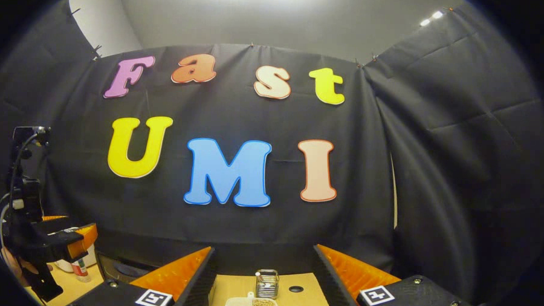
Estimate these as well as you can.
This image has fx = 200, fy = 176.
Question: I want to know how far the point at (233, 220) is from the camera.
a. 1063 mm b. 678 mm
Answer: b.

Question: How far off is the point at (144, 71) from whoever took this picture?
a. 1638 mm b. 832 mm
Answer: b.

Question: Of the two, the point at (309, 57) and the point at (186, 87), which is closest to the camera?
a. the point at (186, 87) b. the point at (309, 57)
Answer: a.

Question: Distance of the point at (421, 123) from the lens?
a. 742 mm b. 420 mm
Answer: a.

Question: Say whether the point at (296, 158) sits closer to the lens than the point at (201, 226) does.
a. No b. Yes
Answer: a.

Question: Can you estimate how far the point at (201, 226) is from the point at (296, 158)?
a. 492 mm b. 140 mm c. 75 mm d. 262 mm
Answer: a.

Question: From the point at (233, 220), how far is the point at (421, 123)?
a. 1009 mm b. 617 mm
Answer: a.

